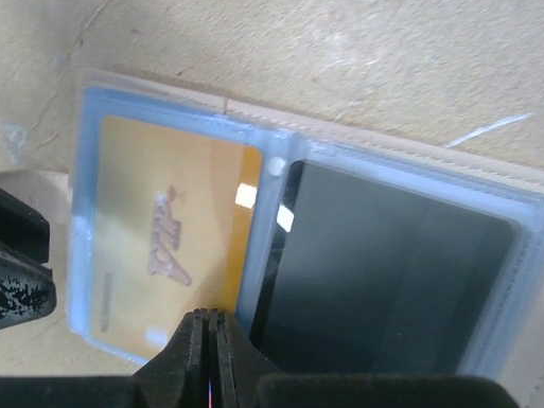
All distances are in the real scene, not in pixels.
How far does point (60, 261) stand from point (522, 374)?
0.536 feet

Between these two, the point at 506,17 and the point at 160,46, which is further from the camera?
the point at 160,46

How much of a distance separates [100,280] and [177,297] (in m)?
0.036

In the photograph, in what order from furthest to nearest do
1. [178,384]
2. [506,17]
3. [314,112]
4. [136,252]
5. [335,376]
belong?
[136,252], [314,112], [506,17], [178,384], [335,376]

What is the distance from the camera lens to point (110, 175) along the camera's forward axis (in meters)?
0.161

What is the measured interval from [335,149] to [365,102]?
0.015 m

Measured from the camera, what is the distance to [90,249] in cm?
17.0

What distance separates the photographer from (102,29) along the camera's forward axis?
0.154 m

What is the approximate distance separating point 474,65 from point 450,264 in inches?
1.95

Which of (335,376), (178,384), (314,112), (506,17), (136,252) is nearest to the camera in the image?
(335,376)

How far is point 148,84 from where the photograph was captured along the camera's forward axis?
0.496ft

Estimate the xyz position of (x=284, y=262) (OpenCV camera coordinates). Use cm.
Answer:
(0.3, 1.8, 14.2)

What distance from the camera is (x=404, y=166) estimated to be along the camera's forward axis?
126 millimetres

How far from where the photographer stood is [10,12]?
169 mm

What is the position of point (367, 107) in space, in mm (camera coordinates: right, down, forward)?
(25, -25, 127)

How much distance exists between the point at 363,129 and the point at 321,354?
6.8cm

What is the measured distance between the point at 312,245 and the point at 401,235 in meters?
0.025

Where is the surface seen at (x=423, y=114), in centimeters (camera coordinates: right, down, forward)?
(3.8, -2.2, 12.2)

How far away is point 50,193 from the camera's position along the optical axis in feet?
0.582

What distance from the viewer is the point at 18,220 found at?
13.2cm

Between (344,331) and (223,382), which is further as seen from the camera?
(344,331)

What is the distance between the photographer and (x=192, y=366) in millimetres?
92
